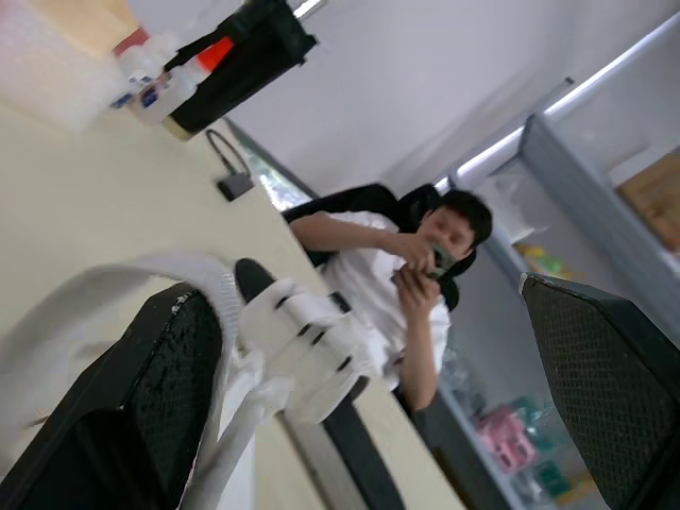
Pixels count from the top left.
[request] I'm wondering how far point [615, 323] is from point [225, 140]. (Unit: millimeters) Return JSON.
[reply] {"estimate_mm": 643}
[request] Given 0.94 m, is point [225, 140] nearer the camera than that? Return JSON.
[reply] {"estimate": true}
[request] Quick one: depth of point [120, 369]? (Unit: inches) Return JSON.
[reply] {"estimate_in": 2.4}
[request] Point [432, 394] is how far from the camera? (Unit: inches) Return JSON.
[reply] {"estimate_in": 37.1}
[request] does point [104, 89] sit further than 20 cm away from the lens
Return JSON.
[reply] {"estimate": true}
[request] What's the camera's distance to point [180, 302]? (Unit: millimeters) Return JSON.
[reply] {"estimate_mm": 76}
